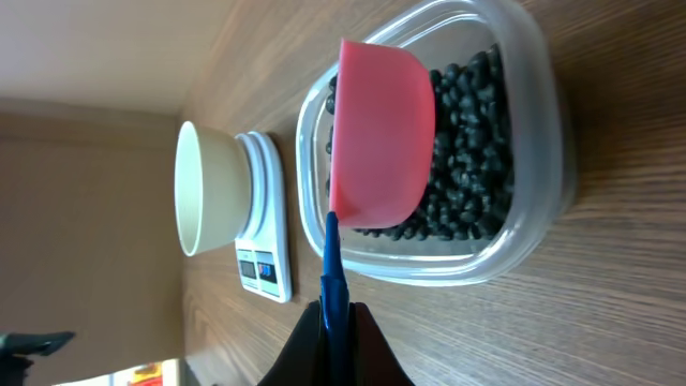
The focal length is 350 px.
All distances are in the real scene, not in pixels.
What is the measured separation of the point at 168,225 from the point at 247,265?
720mm

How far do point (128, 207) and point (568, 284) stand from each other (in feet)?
3.759

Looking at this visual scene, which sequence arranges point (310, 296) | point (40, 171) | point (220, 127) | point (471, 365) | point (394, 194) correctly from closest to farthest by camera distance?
point (394, 194), point (471, 365), point (310, 296), point (220, 127), point (40, 171)

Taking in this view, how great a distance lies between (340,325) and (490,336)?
0.160 metres

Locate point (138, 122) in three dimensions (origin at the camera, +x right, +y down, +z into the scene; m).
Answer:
(-0.621, -0.215, 1.068)

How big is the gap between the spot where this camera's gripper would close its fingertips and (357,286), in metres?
0.221

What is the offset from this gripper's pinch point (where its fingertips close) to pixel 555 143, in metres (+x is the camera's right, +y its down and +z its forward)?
(0.068, -0.050, 0.014)

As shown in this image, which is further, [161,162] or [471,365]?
[161,162]

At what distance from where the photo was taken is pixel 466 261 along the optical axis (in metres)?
0.129

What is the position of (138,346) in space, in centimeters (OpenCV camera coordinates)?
(-60.0, 46.3, 103.0)

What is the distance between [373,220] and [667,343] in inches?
4.99

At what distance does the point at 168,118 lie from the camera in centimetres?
111.4

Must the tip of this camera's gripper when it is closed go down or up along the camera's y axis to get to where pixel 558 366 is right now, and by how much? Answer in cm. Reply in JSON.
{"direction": "down", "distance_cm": 5.1}

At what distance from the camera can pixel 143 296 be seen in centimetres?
104.2

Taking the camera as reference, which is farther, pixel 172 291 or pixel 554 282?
pixel 172 291

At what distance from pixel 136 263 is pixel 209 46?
693 mm

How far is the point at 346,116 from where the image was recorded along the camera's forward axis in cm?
12.4

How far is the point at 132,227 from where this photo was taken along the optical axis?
104.0cm

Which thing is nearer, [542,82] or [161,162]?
[542,82]

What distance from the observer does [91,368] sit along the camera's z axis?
0.966 m

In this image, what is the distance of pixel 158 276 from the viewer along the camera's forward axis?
106.8 cm

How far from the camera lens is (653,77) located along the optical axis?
0.454 feet

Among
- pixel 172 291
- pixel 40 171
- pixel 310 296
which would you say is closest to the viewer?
pixel 310 296

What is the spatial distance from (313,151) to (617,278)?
0.177 meters

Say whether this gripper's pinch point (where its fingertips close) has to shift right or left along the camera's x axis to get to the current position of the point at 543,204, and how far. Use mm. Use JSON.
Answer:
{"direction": "right", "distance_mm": 65}

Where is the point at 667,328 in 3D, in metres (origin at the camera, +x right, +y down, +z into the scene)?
(0.130, 0.054, 0.137)

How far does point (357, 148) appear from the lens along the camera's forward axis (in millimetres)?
125
